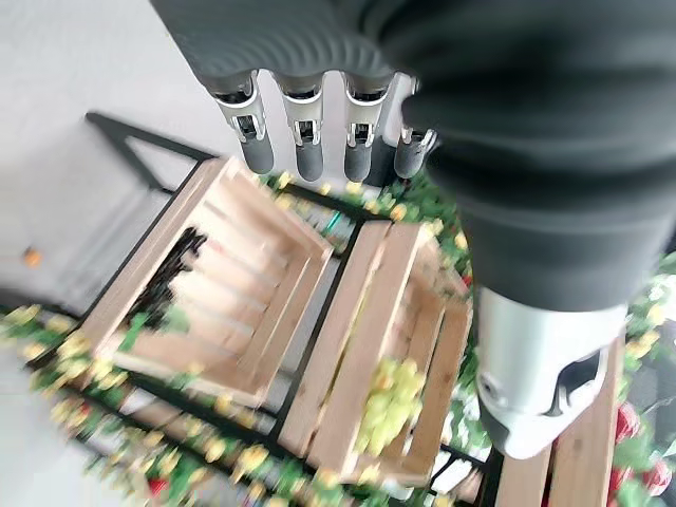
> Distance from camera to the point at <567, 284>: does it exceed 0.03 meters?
Yes
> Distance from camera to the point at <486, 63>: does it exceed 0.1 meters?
No
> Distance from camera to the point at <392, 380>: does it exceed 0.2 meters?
Yes
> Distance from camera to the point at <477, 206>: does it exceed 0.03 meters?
Yes
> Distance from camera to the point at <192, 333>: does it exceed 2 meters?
No
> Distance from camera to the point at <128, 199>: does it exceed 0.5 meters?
Yes
